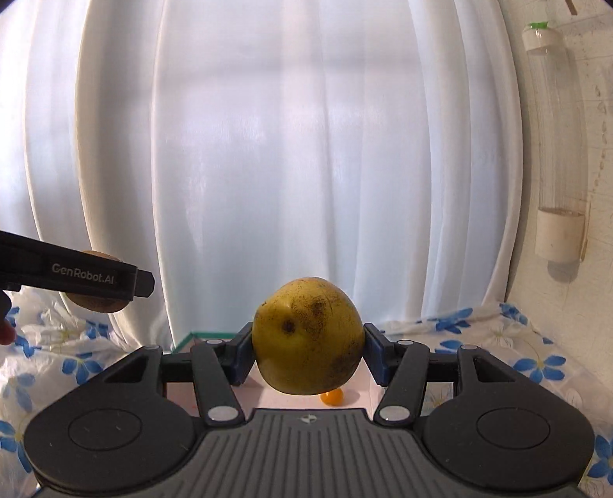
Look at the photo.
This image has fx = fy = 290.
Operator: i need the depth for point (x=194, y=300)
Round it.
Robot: Around 19 inches.
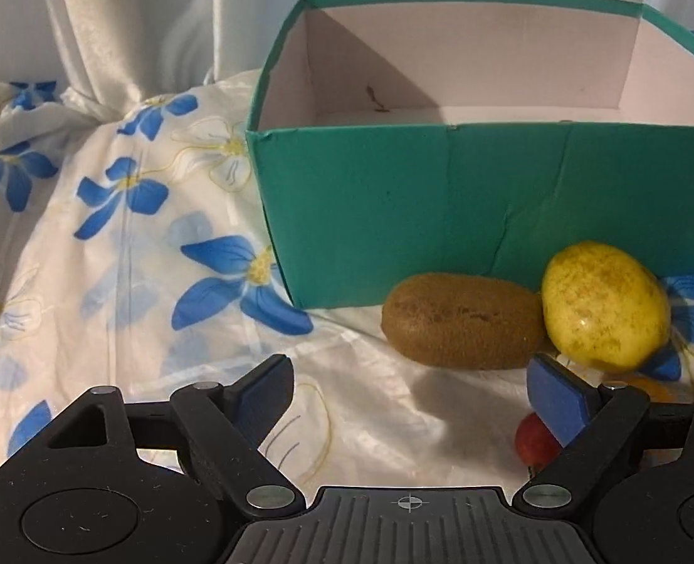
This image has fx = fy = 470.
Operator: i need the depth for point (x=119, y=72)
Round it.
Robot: Around 15 inches.
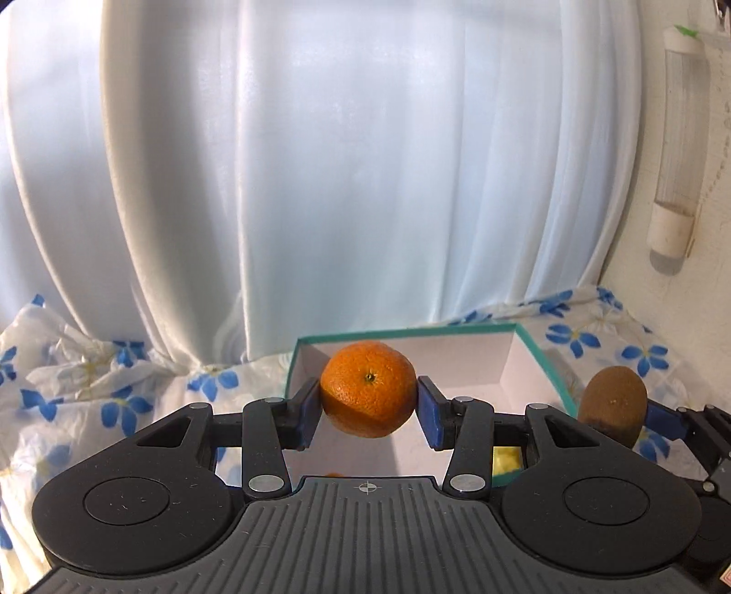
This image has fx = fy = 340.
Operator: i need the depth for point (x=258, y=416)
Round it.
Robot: Around 4 inches.
